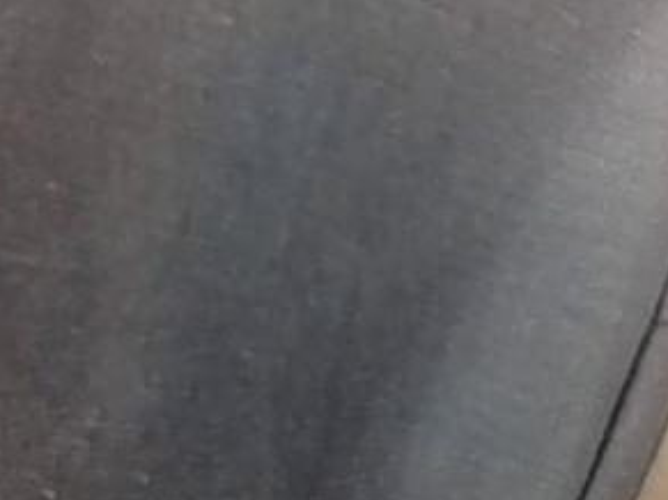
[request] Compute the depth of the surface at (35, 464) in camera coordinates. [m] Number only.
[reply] 0.069
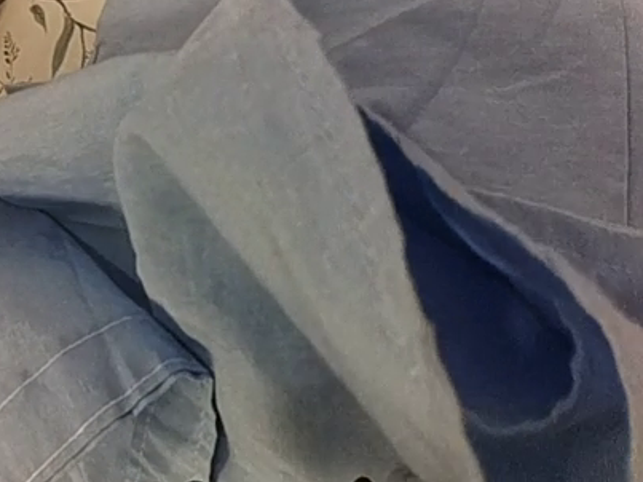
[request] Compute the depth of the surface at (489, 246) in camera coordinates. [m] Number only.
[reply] 0.124
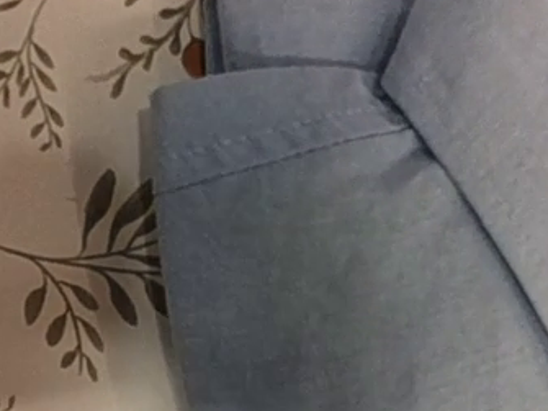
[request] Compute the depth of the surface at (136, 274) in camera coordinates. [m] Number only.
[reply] 0.124
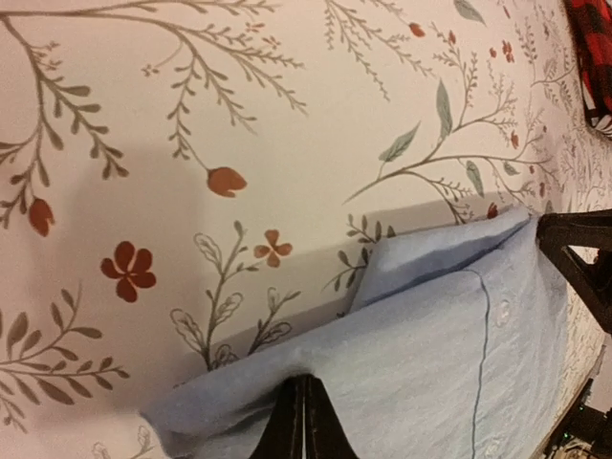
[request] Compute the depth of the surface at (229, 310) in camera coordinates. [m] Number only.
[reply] 0.100
